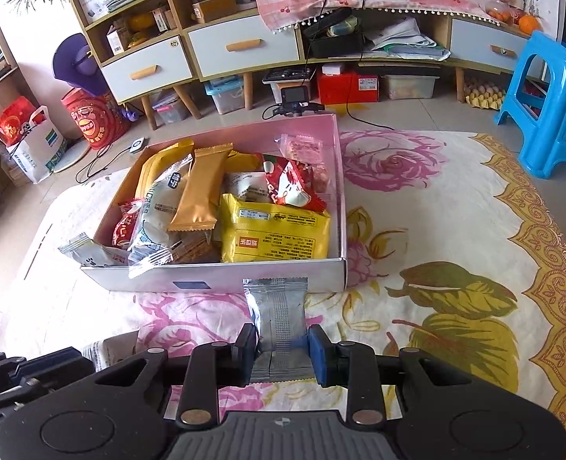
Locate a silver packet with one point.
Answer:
[279, 318]

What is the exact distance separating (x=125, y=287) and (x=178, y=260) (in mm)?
91

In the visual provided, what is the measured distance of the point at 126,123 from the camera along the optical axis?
1259mm

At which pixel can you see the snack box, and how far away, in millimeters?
[219,276], 219 millimeters

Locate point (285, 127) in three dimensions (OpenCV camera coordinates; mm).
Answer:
(3, -121, 330)

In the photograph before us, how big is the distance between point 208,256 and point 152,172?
142mm

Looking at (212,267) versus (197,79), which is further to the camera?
(197,79)

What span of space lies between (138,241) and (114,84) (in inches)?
44.35

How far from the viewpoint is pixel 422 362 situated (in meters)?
0.076

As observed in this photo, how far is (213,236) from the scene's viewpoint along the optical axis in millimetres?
236

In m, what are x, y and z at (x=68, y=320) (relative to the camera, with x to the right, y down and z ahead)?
(-0.250, 0.097, 0.262)

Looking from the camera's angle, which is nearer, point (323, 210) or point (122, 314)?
point (323, 210)

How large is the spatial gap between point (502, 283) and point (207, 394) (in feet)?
0.845

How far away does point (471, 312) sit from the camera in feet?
0.645

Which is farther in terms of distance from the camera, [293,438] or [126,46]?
[126,46]

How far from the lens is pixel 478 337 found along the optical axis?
0.599ft

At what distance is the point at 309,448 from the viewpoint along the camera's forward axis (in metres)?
0.043

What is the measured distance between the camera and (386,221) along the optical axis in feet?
0.881

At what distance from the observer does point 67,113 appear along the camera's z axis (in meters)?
1.264
